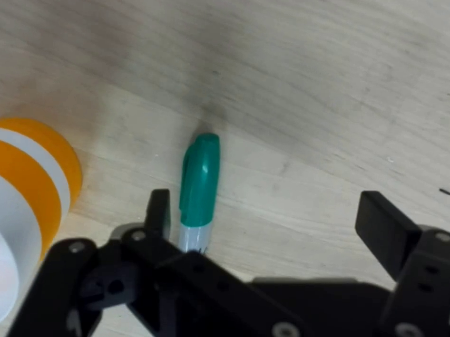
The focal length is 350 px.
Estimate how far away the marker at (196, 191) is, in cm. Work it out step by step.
Actual span ≈ 2.0 cm
Edges: (180, 190), (216, 194)
Apparent span = √((216 − 180)² + (194 − 190)²) = 36 px
Distance from the camera = focal length × actual span / apparent span = 350 × 2.0 / 36 = 19.4 cm
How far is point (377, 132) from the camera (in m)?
0.191
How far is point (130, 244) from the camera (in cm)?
11.0
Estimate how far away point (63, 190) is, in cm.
17.3
